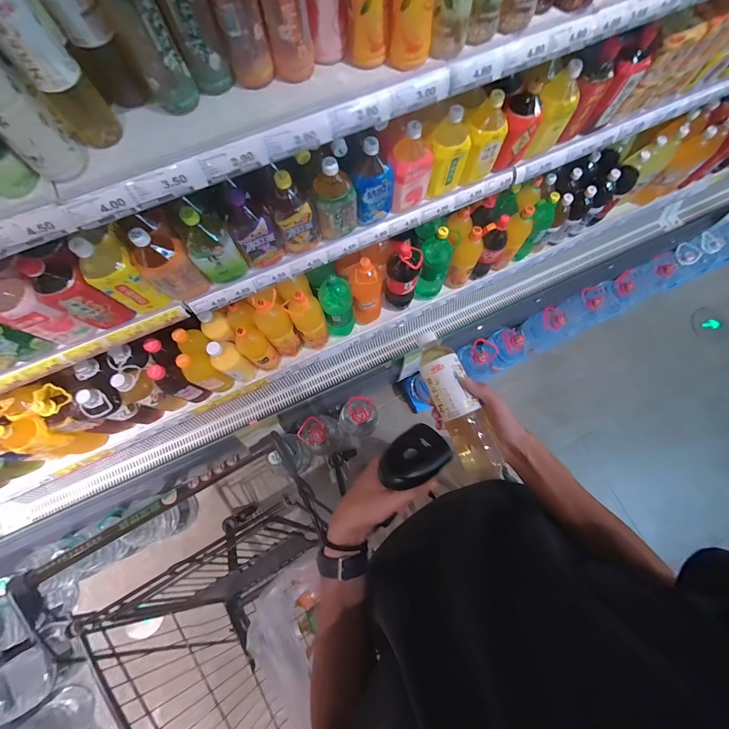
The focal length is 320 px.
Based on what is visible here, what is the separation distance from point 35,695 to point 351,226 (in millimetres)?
1845

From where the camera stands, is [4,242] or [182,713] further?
[182,713]

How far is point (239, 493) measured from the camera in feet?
4.444

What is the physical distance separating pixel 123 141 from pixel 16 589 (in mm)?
719

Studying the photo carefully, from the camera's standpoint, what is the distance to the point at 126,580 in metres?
1.275

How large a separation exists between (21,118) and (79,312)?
363 millimetres

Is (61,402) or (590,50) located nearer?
(590,50)

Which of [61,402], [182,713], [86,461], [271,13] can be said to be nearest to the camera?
[271,13]

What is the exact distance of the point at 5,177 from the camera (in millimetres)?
428

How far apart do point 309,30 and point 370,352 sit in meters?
0.859

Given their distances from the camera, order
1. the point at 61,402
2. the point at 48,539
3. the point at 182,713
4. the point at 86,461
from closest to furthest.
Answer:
the point at 182,713, the point at 61,402, the point at 86,461, the point at 48,539

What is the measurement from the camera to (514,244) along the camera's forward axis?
3.495 feet

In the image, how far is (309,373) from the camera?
1.193 m

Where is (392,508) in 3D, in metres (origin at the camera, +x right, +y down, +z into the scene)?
(0.035, 0.179, 0.394)

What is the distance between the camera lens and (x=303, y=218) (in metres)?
0.683

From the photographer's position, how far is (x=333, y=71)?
0.503m

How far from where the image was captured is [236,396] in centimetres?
111.9

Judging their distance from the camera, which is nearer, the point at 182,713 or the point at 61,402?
the point at 182,713

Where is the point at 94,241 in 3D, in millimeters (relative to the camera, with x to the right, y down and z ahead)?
(-518, -237, 612)

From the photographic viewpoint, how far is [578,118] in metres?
0.774

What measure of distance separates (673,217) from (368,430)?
1524mm

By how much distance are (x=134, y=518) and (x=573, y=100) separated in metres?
1.232

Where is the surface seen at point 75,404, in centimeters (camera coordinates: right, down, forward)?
(-77.0, 10.8, 84.9)
